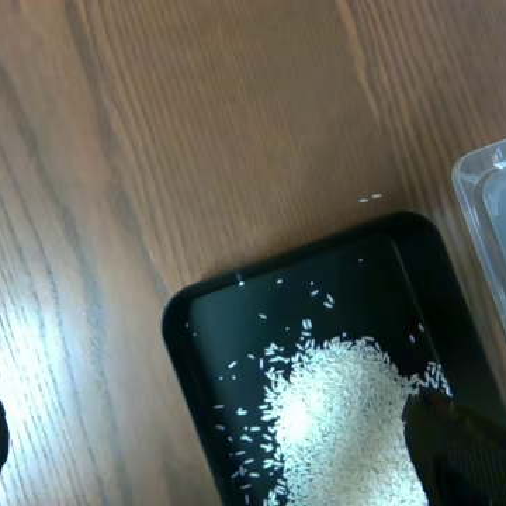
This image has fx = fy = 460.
Prompt: how much left or right till im lined up with the black tray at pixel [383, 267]
No need to be exact.
Response: From here, 13 cm right.

Prompt: How much does the wrist need to advance for the fingertips to be even with the black tray? No need to be exact.
Response: 22 cm ahead.

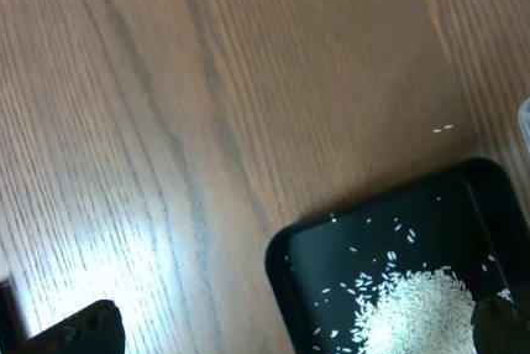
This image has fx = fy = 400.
Prompt: how much left or right till im lined up with the black tray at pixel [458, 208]
No need to be exact.
Response: From here, 13 cm right.

Prompt: How much does the wrist need to advance for the fingertips to be even with the black tray? No need to be exact.
Response: 21 cm ahead.

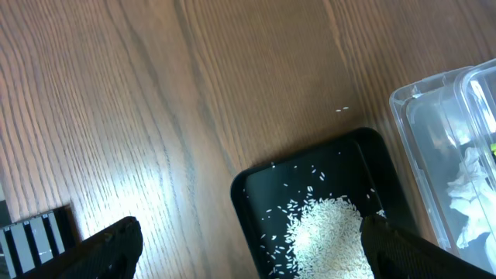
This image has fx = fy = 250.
Prompt: how much left or right till im lined up with the black tray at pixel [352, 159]
No need to be exact.
Response: From here, 13 cm right.

Prompt: How much does the wrist need to advance for the fingertips to be even with the black tray? No need to be exact.
Response: 21 cm ahead.

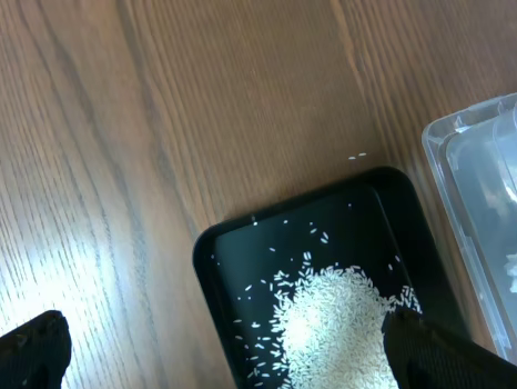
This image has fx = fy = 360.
Prompt: how much left or right till im lined up with the black tray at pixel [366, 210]
No need to be exact.
Response: From here, 13 cm right.

Prompt: How much does the wrist need to advance for the fingertips to be even with the black tray? No need to be exact.
Response: 22 cm ahead.

